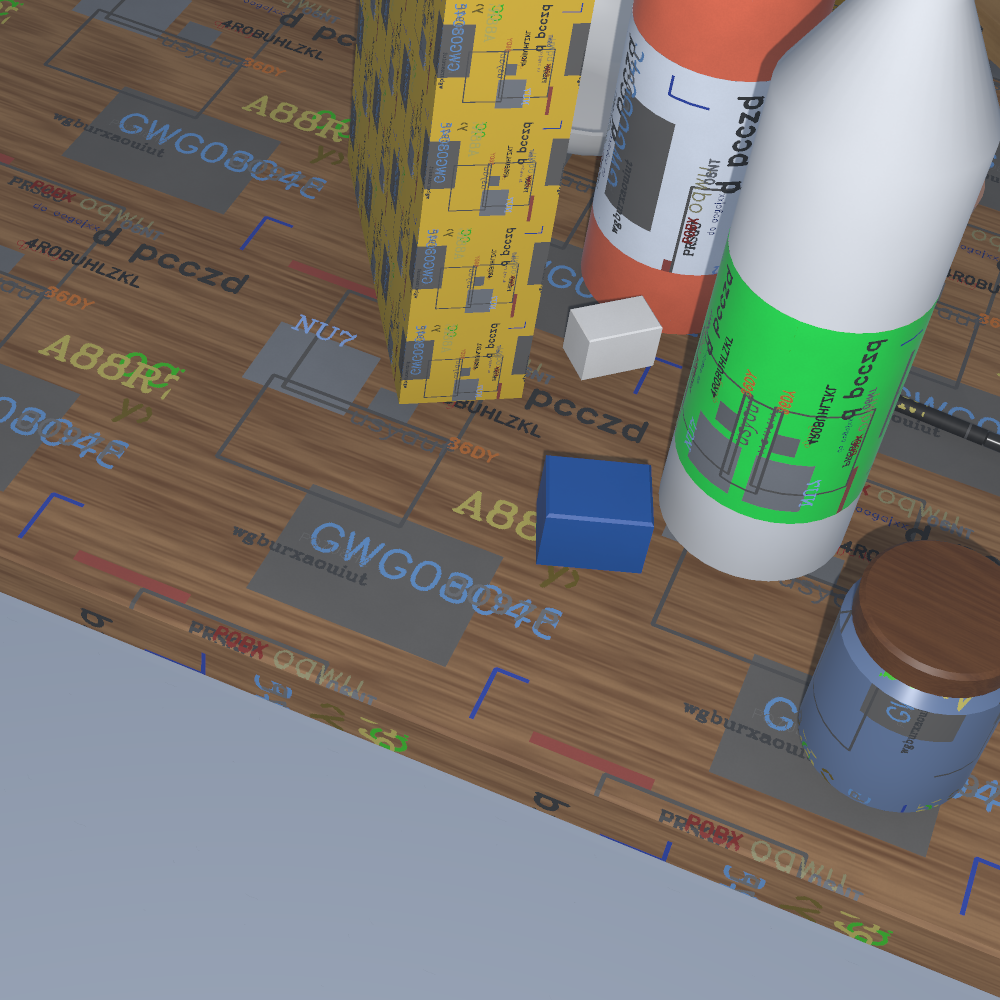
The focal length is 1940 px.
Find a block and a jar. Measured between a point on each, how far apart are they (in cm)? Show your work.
Block: pixel (612, 337), depth: about 92.4 cm
Jar: pixel (908, 678), depth: about 73.3 cm
Gap in the image plane: about 17.7 cm
Depth gap = 92.4 - 73.3 = 19.1 cm
Distance = sqrt(gap in the image plane^2 + depth gap^2) = sqrt(17.7^2 + 19.1^2) = 26.0 cm
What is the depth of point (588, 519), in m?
0.836
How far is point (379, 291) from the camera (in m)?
0.950
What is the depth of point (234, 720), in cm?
172.7
